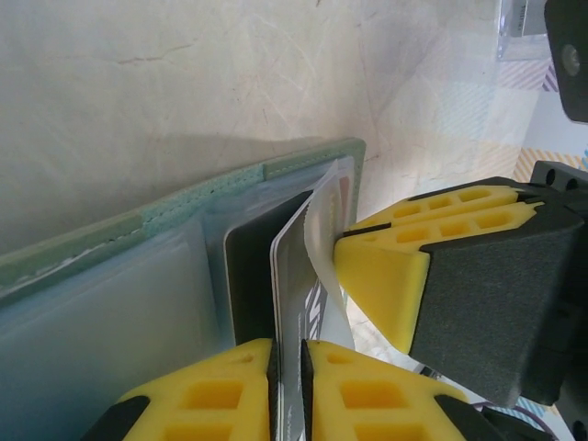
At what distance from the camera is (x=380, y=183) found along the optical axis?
6.91 inches

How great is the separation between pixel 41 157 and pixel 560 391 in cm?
15.1

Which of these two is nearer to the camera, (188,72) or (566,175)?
(188,72)

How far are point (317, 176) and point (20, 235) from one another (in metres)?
0.08

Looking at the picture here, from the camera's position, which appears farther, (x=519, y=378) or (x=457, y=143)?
(x=457, y=143)

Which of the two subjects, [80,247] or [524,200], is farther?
[524,200]

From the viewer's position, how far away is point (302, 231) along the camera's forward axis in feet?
0.34

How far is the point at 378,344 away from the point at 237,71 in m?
0.23

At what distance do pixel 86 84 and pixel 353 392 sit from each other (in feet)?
0.25

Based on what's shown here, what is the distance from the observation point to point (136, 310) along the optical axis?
76 mm

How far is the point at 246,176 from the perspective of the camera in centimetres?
9.7

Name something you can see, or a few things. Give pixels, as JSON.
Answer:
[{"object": "clear sleeve", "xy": [322, 230]}]

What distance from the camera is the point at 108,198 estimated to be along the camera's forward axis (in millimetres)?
73

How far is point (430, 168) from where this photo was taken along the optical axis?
0.23 metres

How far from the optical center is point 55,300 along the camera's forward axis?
63 mm

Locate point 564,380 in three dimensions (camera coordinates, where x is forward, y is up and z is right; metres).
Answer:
(0.110, -0.049, 0.085)

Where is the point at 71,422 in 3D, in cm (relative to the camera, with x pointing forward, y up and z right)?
(7.0, -3.9, -4.3)

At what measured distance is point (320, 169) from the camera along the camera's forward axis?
4.74 inches
